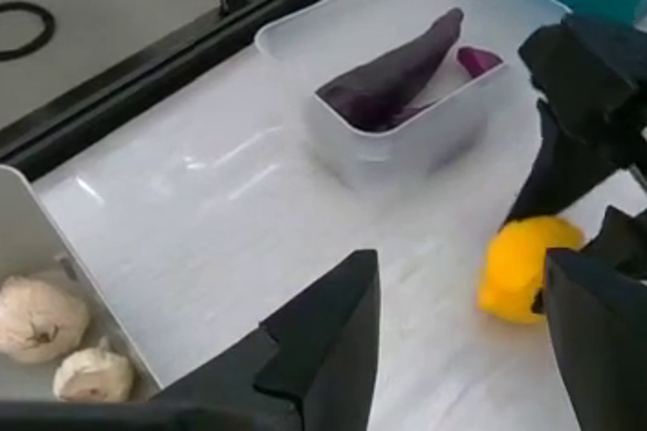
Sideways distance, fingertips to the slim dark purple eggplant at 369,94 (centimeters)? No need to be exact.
left: 3 cm
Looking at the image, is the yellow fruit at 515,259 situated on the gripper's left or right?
right
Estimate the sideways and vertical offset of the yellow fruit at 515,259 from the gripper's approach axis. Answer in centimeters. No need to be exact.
right: 5 cm; down: 9 cm
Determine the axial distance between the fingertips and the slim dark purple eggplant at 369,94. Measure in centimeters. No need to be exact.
28 cm
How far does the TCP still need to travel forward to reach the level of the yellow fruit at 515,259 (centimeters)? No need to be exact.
17 cm
